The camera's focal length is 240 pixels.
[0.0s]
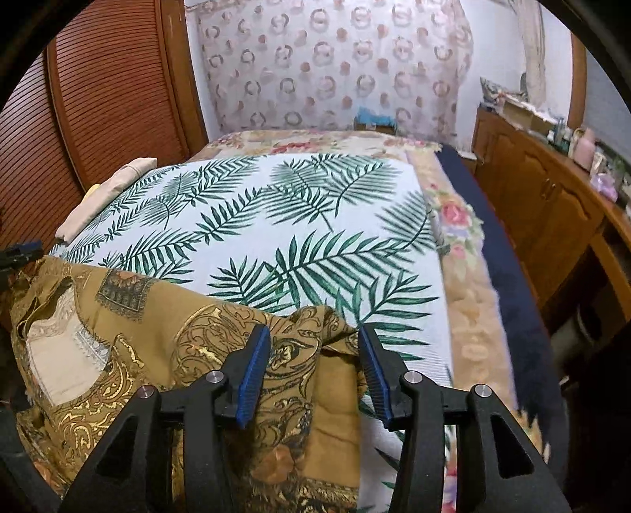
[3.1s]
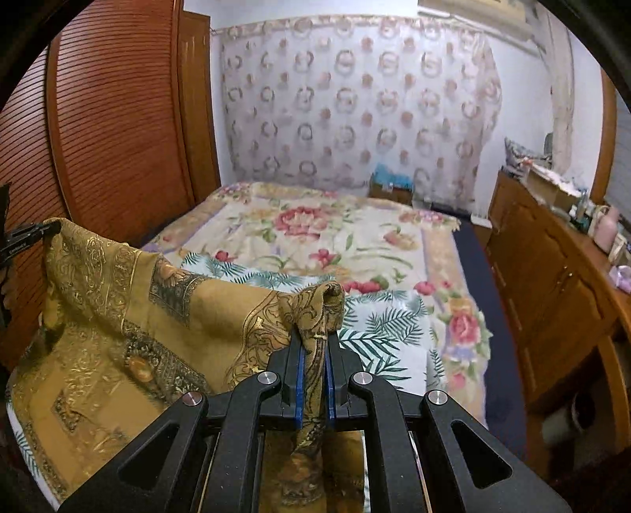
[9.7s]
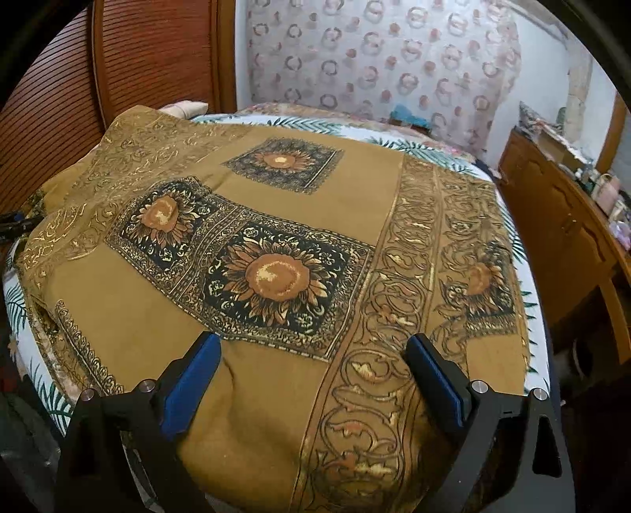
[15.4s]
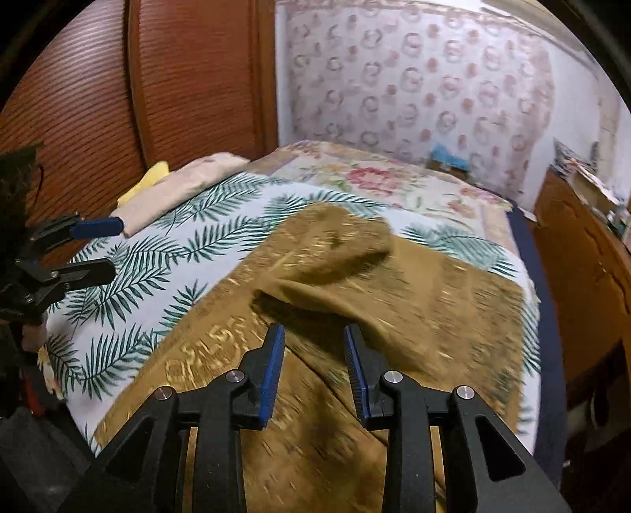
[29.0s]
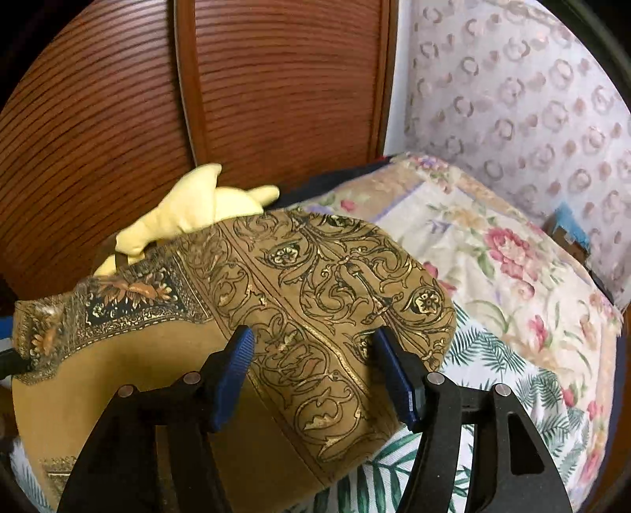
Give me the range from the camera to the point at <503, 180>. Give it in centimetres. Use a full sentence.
The point at <503, 180> lies at roughly 114.4 centimeters from the camera.
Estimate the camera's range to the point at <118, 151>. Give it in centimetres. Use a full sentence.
The point at <118, 151> sits 33.6 centimeters from the camera.
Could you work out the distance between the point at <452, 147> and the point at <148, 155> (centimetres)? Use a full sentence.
The direct distance between the point at <452, 147> and the point at <148, 155> works out to 168.5 centimeters.
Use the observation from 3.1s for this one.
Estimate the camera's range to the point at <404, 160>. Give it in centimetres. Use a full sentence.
The scene depth at the point at <404, 160> is 161.5 centimeters.
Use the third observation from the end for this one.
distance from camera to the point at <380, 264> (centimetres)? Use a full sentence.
The point at <380, 264> sits 16.3 centimeters from the camera.
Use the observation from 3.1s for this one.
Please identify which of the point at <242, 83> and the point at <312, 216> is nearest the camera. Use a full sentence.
Comparing how far the point at <242, 83> and the point at <312, 216> are from the camera, the nearer is the point at <312, 216>.
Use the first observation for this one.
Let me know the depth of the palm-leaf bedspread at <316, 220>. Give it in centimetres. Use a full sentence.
The palm-leaf bedspread at <316, 220> is at a depth of 26.9 centimeters.
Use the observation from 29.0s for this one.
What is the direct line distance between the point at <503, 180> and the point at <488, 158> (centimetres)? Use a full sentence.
The Euclidean distance from the point at <503, 180> to the point at <488, 158> measures 17.0 centimeters.
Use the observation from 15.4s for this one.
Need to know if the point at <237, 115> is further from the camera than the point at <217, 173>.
Yes.
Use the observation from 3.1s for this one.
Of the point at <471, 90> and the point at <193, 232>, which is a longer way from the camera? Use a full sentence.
Of the two, the point at <471, 90> and the point at <193, 232>, the farther is the point at <471, 90>.
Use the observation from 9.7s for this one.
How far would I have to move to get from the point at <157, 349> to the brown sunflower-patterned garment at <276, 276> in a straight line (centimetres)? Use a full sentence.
The real-world distance between the point at <157, 349> and the brown sunflower-patterned garment at <276, 276> is approximately 8.2 centimeters.
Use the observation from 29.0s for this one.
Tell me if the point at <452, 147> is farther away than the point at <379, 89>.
Yes.
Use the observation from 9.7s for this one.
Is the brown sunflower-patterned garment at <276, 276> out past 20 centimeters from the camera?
No.
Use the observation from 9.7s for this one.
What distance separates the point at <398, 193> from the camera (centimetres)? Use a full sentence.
Looking through the camera, the point at <398, 193> is about 21.8 centimeters away.
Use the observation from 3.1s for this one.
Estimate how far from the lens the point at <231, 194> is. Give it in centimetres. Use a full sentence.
The depth of the point at <231, 194> is 126.0 centimeters.
